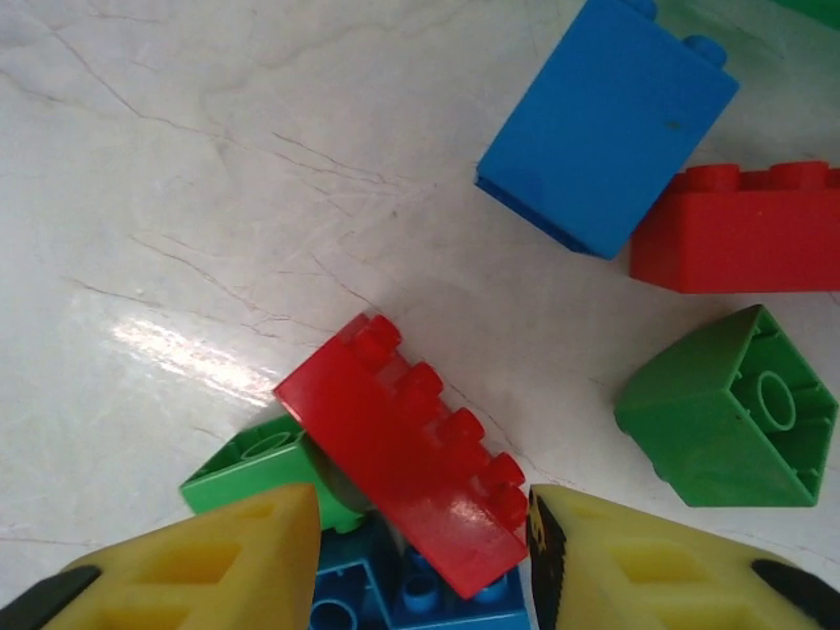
Q: Of the green lego at x=730, y=414 and the red lego at x=369, y=406, how many sit further left in the photo than the red lego at x=369, y=406: one or none?
A: none
Q: To push the red lego at x=369, y=406 away from the green lego at x=730, y=414, should I put my hand on the right or left side of the red lego at x=369, y=406, as seen from the camera?
A: right
Q: Going from the top of the image toward the bottom, which do you get to later: the green lego at x=730, y=414 or the large blue lego at x=369, y=589?
A: the large blue lego
Q: Would the green lego at x=730, y=414 have a smaller row number than the large blue lego at x=369, y=589 in an image array where row 0 is the top?
A: yes
